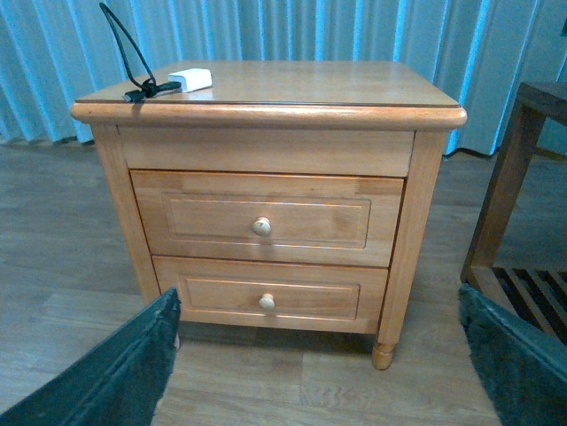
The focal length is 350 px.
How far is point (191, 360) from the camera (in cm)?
69.2
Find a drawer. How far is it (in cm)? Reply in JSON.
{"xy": [325, 219], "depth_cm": 49.4}
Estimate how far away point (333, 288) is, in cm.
56.3
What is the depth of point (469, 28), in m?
1.326
